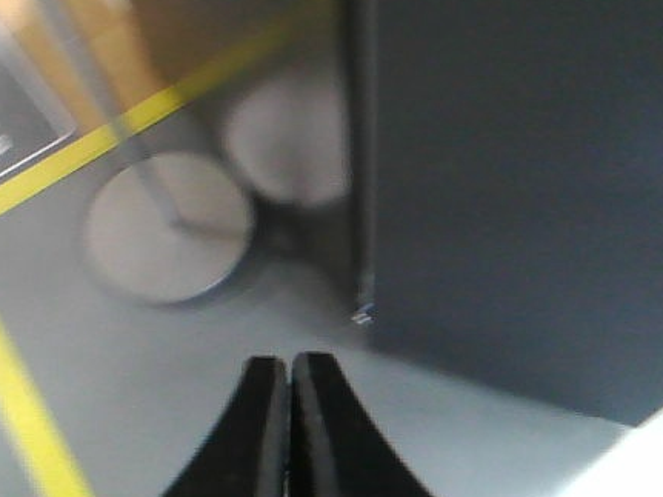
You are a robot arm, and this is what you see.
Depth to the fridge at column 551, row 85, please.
49.9 centimeters

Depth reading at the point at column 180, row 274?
115.5 centimeters

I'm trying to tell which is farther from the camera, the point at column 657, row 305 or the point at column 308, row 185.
The point at column 308, row 185

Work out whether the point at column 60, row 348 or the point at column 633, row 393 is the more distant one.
The point at column 60, row 348

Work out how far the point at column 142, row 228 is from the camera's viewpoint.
118.8 centimeters

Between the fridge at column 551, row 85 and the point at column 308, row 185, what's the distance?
46.3 centimeters

